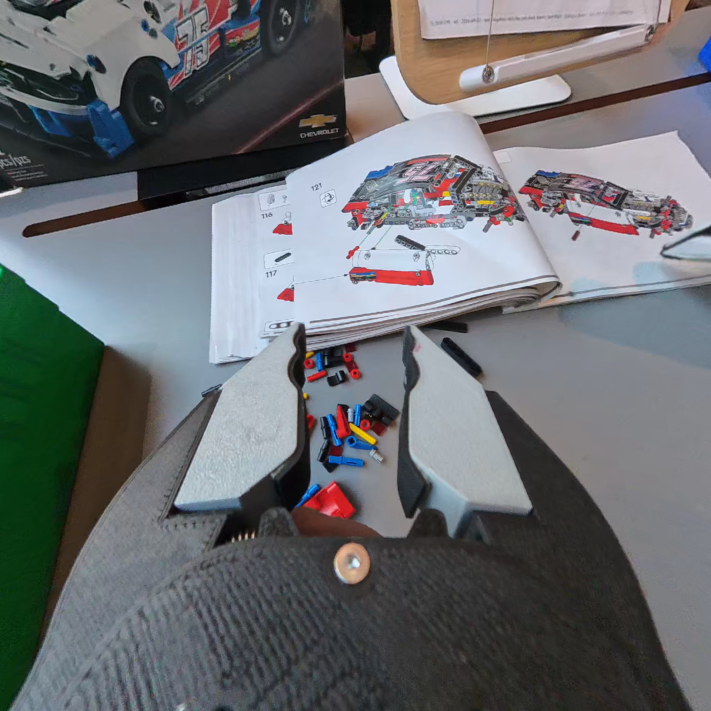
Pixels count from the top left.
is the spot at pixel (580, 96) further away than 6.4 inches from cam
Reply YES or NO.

YES.

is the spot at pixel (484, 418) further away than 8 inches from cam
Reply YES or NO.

NO.

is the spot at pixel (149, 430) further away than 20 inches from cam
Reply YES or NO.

NO.

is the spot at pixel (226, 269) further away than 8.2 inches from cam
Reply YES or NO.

YES.

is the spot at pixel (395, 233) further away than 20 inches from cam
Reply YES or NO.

NO.

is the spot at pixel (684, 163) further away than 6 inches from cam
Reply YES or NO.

YES.

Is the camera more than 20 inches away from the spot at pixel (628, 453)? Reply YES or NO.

NO.

